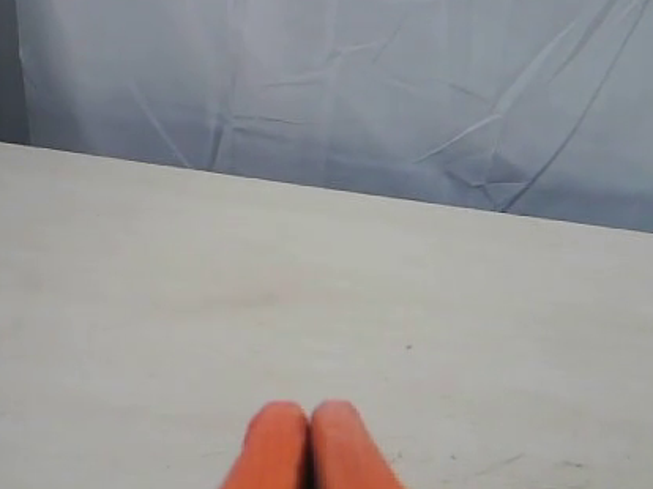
depth of the surface at [76, 317]	474 mm.
closer one (the surface at [406, 139], the surface at [576, 257])	The surface at [576, 257].
camera range to the surface at [253, 172]	779 mm.
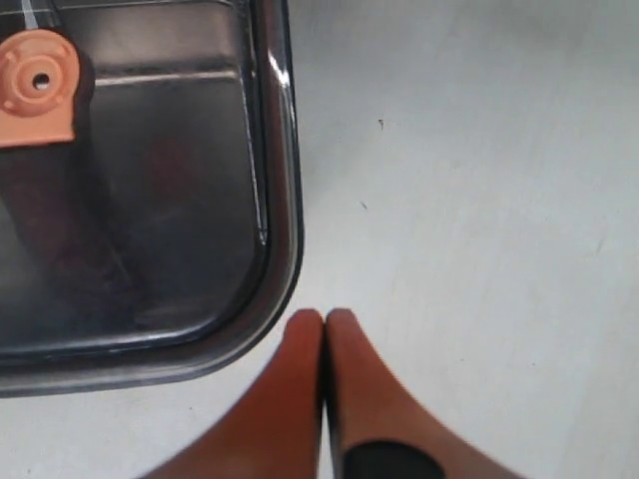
depth of the surface at [554, 402]	217 mm.
camera range to the surface at [598, 181]	226 mm.
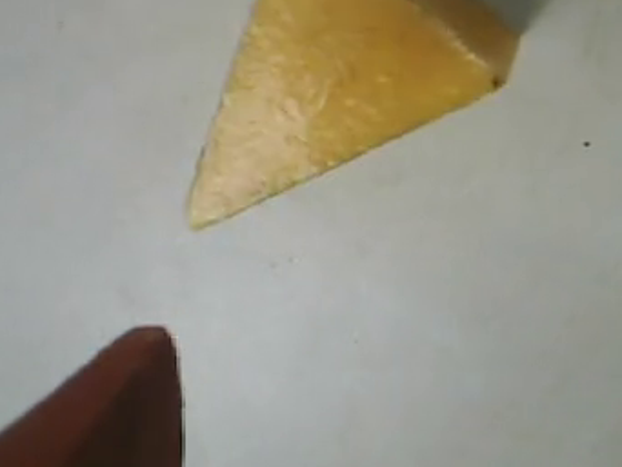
depth of the surface at [533, 447]	222 mm.
camera range to the surface at [517, 451]	224 mm.
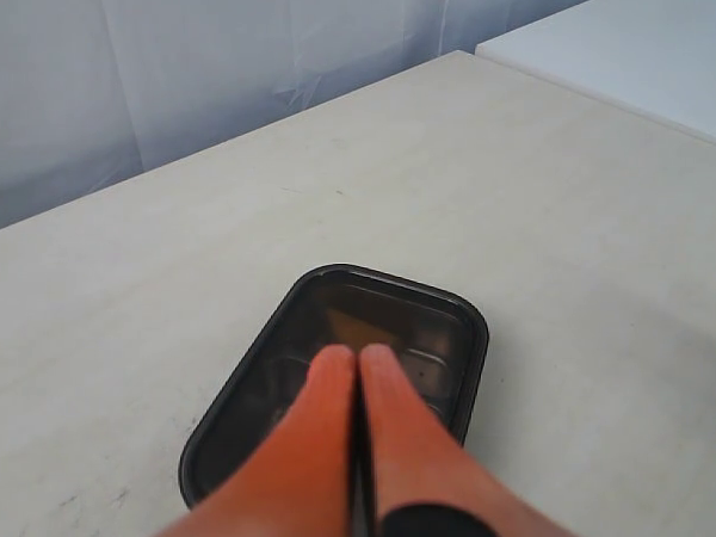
depth of the surface at [181, 232]	608 mm.
camera range to the cheese located at [355, 329]	482 mm.
